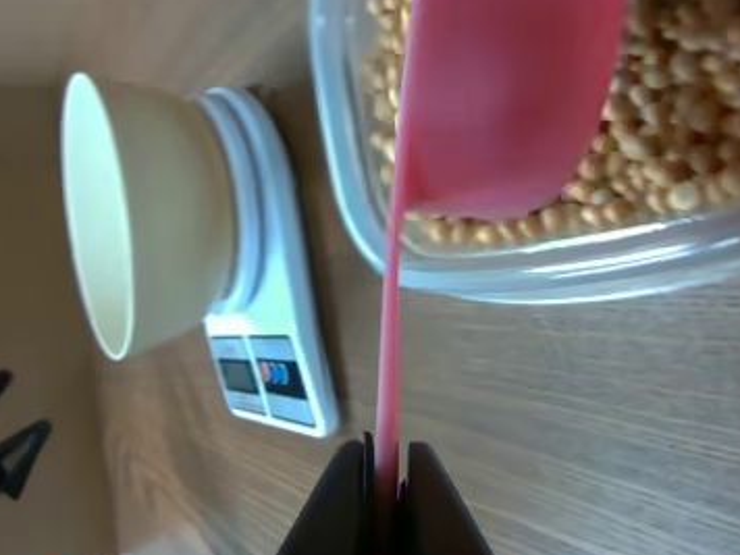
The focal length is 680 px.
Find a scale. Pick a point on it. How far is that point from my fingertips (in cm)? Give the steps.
Where the fingertips would meet: at (385, 475), depth ~ 9.5 cm
Scale: at (262, 333), depth ~ 41.2 cm
Ahead = object depth - fingertip depth = 41.2 - 9.5 = 31.7 cm
Right of the fingertips ~ -7.6 cm
Down from the fingertips ~ 3.0 cm
Straight-line distance = sqrt(ahead**2 + right**2 + down**2) = sqrt(31.7**2 + (-7.6)**2 + 3.0**2) = 32.7 cm
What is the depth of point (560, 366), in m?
0.243
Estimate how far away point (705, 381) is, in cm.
19.7
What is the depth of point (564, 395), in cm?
24.3
